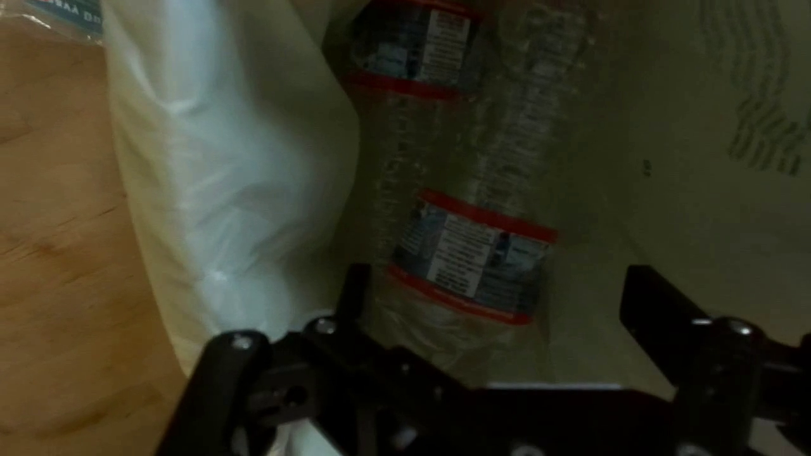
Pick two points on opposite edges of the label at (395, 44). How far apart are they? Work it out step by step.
Real span ≈ 5.6 cm
Endpoints: (353, 40), (471, 53)
Span in the image = sqrt((471 - 353)^2 + (53 - 40)^2) = 119 px
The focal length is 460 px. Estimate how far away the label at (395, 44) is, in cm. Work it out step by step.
Depth = focal length * real span / span in the image = 460 * 5.6 / 119 = 21.6 cm
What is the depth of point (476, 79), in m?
0.220
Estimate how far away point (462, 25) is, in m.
0.211
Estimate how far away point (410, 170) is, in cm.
22.7
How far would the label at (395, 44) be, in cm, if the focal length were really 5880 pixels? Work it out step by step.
Depth = focal length * real span / span in the image = 5880 * 5.6 / 119 = 276.7 cm
